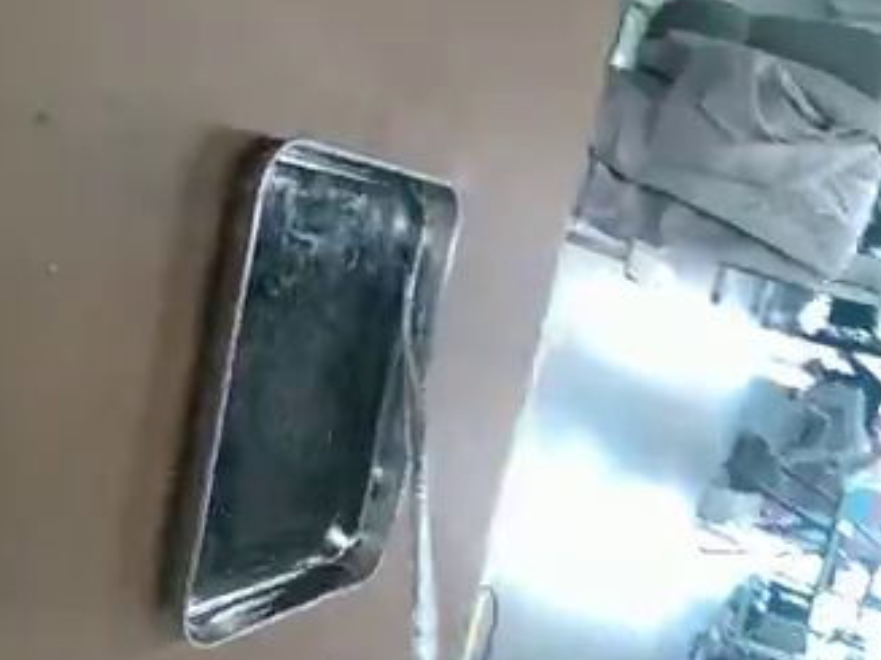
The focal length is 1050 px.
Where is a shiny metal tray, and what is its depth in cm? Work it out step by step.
Pixel: (338, 251)
Endpoints: (257, 626), (356, 157)
Span in the image = √((356 − 257)² + (626 − 157)²) = 479 px
Actual span ≈ 26.9 cm
Depth = focal length × actual span ÷ span in the image = 1050 × 26.9 ÷ 479 = 59.0 cm
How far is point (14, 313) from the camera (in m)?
0.401
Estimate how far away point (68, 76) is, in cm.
39.4
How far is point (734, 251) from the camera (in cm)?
172.9
